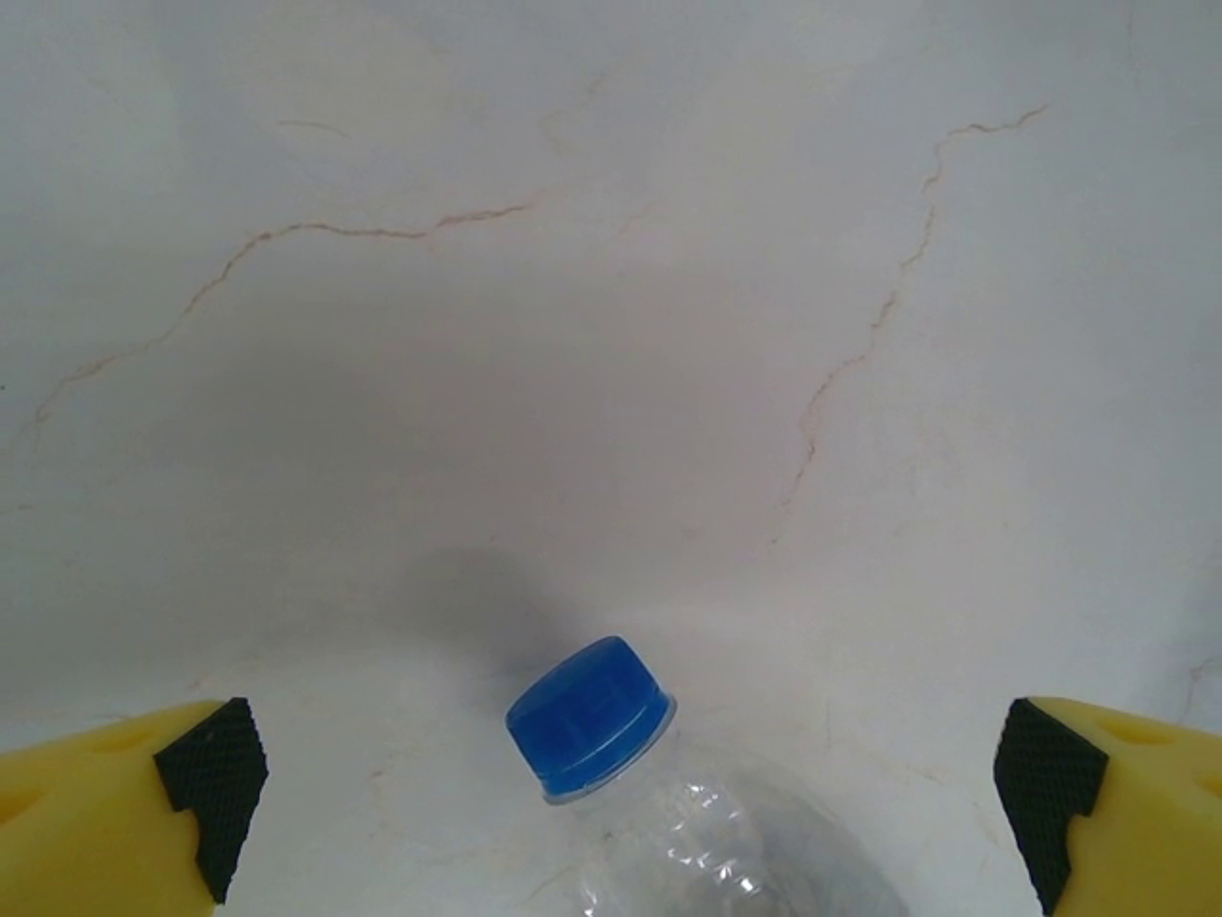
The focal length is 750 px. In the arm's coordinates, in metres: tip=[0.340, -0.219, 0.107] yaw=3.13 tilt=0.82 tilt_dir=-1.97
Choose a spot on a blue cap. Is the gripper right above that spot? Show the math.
Blue cap: at (589, 717)
Spot straight below the gripper: (517, 719)
Gap right in the image ~ 0.012 m
Gap up in the image ~ 0.000 m
Image right, in the arm's axes = (cos(yaw), sin(yaw)) = (cos(3.13), sin(3.13)) = (-1.000, 0.012)
Image up, in the arm's axes = (-sin(yaw), cos(yaw)) = (-0.012, -1.000)
Move = gap right * image right + gap up * image up = 0.012 * (-1.000, 0.012) + 0.000 * (-0.012, -1.000) = (-0.012, 0.000) m
New position = tip + move = (0.340, -0.219) + (-0.012, 0.000) = (0.328, -0.219) m
Length of the move = sqrt((-0.012)**2 + 0.000**2) = 0.012 m
Lined up (within 0.02 m)? 0.012 < 0.02, so yes
